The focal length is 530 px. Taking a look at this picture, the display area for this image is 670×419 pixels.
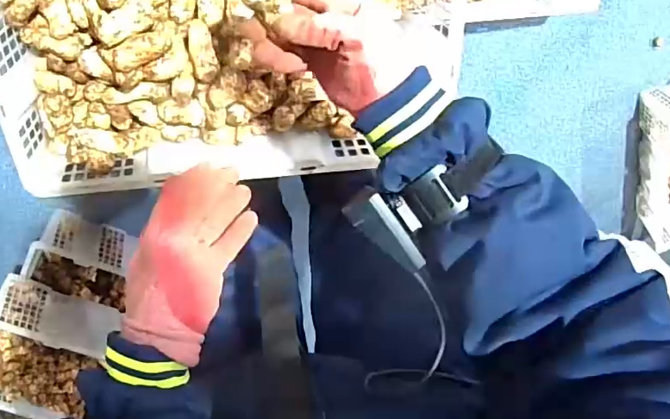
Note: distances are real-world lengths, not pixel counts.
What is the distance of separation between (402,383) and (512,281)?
0.142 meters

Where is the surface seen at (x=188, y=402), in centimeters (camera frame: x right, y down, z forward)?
(-9.8, 13.4, 34.0)

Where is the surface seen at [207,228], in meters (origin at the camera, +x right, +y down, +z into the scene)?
(-0.102, 0.015, 0.417)

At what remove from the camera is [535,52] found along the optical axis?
1.065 meters

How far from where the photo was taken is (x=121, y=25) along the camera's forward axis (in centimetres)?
42.4

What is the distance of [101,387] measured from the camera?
313 millimetres

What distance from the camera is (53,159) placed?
0.534 m

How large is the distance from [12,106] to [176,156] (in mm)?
186

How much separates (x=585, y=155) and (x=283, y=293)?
109.5cm

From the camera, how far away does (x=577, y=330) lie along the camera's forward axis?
31.7cm

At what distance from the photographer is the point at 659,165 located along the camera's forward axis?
122.9 cm

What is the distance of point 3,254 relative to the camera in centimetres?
106.8

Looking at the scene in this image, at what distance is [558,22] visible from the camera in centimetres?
102.7

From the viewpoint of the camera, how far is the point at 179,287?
0.364m

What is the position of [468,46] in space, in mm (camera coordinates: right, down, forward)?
(284, -334, 1040)
